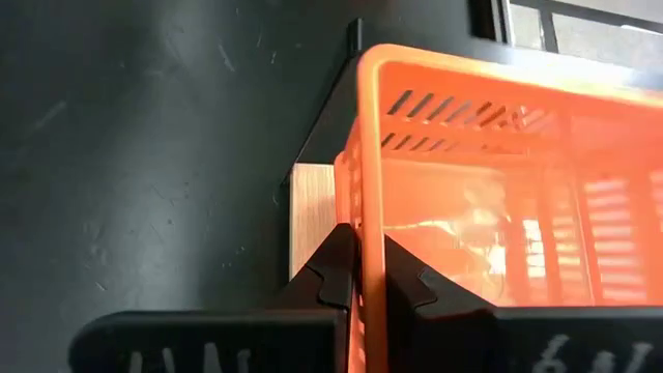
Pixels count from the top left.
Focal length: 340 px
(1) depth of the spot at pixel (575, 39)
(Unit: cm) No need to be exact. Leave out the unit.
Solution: 40
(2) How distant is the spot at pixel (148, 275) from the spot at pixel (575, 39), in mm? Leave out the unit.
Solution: 505
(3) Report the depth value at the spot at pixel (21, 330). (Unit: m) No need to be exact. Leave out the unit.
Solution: 0.21
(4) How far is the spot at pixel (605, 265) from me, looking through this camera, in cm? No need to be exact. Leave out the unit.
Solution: 16
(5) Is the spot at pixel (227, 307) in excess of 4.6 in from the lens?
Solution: Yes
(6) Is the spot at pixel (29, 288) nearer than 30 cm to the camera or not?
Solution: Yes
